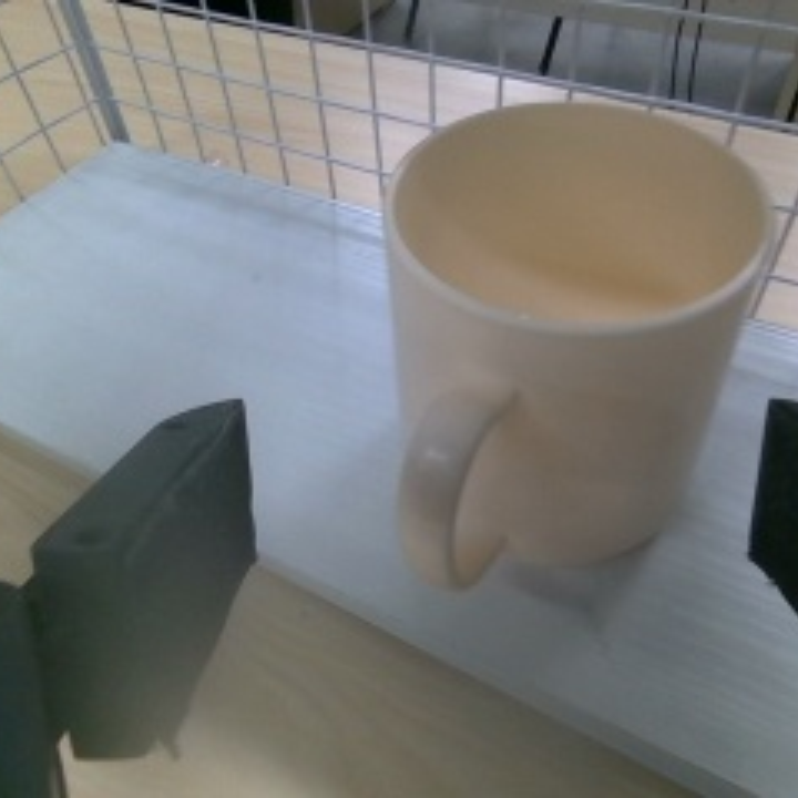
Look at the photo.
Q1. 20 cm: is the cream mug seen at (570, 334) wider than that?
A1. No

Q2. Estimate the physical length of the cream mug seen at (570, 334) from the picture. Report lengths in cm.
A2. 11.5 cm

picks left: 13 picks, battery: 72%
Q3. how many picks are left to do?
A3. there are 13 picks left.

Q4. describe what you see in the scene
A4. a plain cream-colored mug stands on a pale, flat surface with its handle facing the camera. two dark gripper fingers are open on either side of the view. behind the mug there's a metal wire grid, with a light wooden surface beyond it.

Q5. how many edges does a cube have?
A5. 12 edges

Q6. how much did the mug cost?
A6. i can't tell the mug's price from a photo.

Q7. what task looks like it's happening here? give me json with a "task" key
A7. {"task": "grasping a mug with the gripper"}

